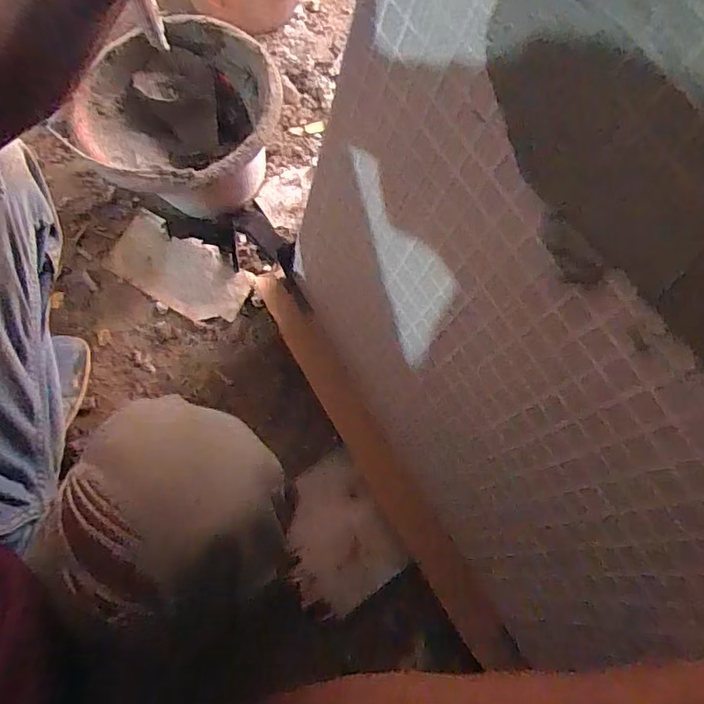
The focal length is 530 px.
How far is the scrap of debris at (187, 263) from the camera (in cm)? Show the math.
Opposite edges: (120, 237), (242, 307)
True size ≈ 20.3 cm
Size in pixels = sqrt((242 - 120)^2 + (307 - 237)^2) = 141 px
Distance from the camera = focal length * true size / size in pixels = 530 * 20.3 / 141 = 76.3 cm
